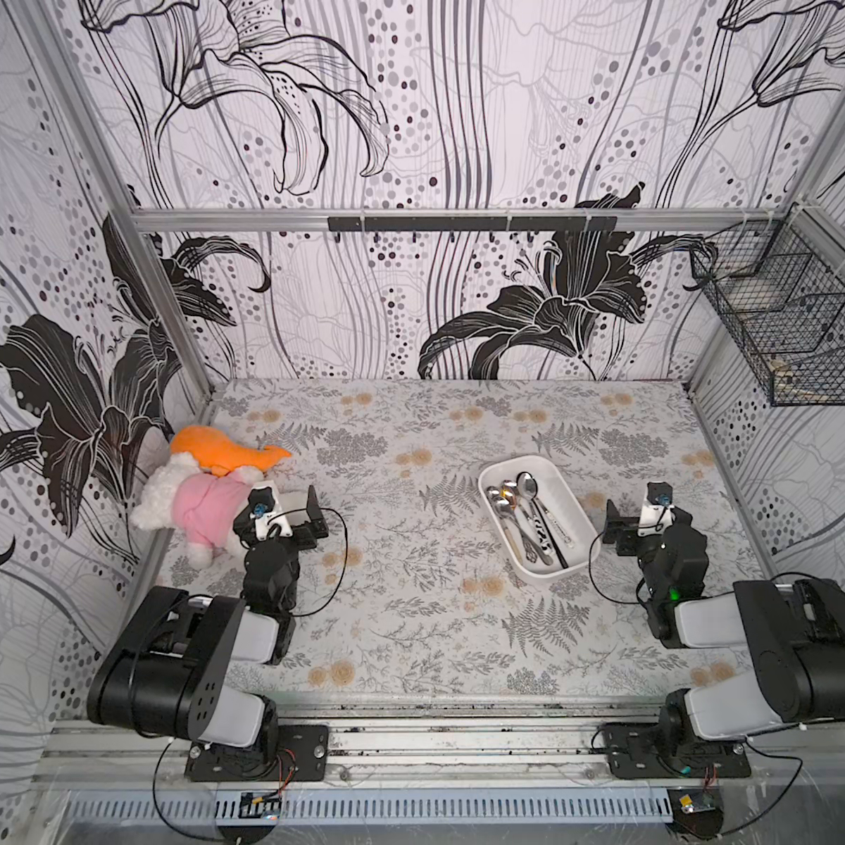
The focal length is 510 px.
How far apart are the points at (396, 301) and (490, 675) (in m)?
0.745
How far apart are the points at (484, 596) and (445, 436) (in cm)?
37.1
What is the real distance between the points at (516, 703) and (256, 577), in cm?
46.3
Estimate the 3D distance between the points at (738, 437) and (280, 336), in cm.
103.4
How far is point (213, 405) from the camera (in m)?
1.223
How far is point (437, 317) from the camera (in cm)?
113.7
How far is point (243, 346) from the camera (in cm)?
119.1
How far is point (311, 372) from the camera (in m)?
1.253
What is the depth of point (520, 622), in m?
0.878
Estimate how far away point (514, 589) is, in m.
0.915
